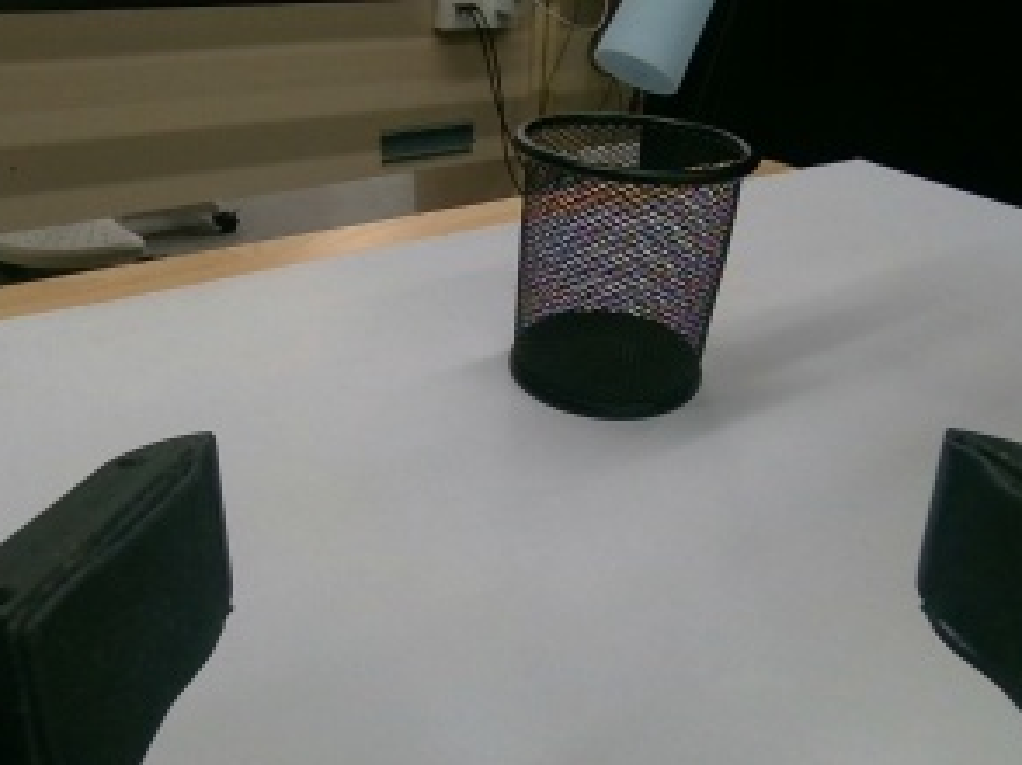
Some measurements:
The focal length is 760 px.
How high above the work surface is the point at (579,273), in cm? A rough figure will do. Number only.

6

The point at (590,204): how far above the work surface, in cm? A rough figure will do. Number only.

8

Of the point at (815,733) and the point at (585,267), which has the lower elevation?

point at (815,733)

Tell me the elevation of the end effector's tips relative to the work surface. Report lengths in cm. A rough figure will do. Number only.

10

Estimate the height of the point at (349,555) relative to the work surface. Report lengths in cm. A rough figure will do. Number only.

0

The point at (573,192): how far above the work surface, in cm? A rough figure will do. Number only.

9

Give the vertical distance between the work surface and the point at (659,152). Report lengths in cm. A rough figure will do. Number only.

9

